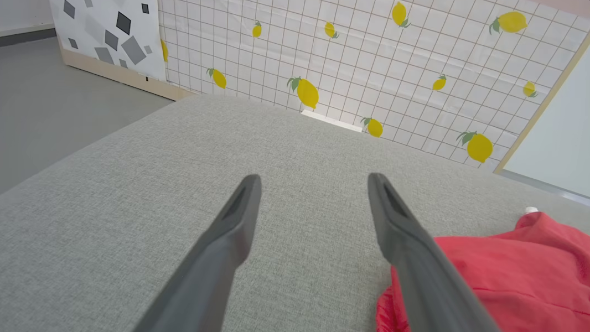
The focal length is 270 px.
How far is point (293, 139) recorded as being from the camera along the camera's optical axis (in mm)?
359

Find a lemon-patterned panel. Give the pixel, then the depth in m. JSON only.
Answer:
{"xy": [392, 57], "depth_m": 0.778}

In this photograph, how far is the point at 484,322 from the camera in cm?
5.4

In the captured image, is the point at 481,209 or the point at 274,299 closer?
the point at 274,299

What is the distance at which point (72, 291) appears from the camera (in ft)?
0.57

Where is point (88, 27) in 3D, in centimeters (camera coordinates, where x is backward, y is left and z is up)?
(-105.6, 81.8, 54.9)

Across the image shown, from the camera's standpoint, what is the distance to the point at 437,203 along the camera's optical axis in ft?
0.96

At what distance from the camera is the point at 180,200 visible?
24.7cm

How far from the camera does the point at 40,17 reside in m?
1.38

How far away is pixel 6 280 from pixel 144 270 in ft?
0.29

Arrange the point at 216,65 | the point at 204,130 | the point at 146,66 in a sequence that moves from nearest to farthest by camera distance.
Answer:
the point at 204,130
the point at 216,65
the point at 146,66

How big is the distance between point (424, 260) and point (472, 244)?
0.500 ft

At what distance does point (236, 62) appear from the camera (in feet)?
3.09

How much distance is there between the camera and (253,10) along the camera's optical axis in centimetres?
82.9

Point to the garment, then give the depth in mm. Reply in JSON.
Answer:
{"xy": [531, 284], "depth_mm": 158}

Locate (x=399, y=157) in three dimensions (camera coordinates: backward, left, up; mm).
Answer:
(-371, -145, 12)

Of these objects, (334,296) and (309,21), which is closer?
(334,296)

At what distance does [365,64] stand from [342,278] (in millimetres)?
747

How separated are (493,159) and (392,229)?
971 millimetres
